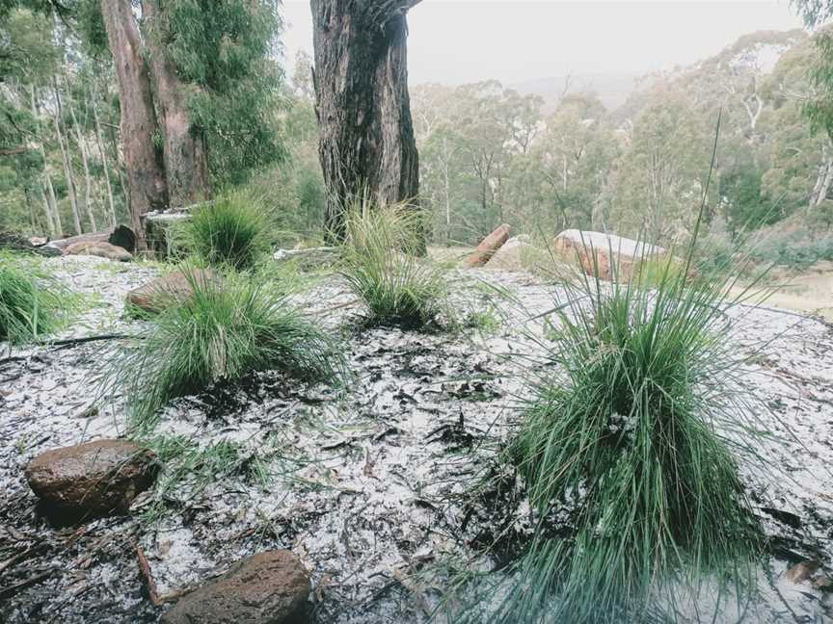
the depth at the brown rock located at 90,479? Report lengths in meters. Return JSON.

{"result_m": 1.52}

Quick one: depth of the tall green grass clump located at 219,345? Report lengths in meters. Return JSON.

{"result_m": 1.69}

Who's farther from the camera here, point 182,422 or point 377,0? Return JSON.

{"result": "point 377,0"}

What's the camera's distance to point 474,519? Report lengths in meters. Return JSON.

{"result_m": 1.51}

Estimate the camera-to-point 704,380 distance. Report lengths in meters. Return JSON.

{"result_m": 1.51}

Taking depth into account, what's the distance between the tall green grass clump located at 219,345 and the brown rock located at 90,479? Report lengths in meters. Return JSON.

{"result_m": 0.50}

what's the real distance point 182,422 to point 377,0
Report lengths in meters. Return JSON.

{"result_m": 1.91}

